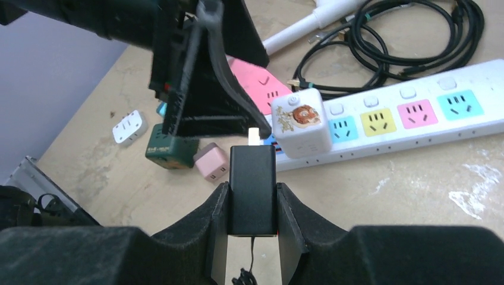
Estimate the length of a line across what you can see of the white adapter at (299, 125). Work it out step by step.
Real size ≈ 7.3 cm
Edge pixels: (293, 93), (305, 155)
Apparent size = √((305 - 293)² + (155 - 93)²) = 63 px
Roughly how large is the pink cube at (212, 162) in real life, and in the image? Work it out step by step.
Real size ≈ 4.9 cm
Edge pixels: (202, 149), (222, 175)
Apparent size = √((222 - 202)² + (175 - 149)²) = 33 px
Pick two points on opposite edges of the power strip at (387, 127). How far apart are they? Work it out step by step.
Real size ≈ 7.9 cm
Edge pixels: (380, 88), (392, 151)
Apparent size = √((392 - 380)² + (151 - 88)²) = 64 px
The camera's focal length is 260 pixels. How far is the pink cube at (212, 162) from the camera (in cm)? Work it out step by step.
Distance from the camera = focal length · real size / apparent size = 260 · 4.9 / 33 = 38.6 cm
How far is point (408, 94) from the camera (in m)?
0.30
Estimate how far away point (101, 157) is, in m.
0.50
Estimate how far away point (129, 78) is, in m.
0.59
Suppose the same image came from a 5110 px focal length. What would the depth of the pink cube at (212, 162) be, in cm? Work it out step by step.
Distance from the camera = focal length · real size / apparent size = 5110 · 4.9 / 33 = 758.8 cm
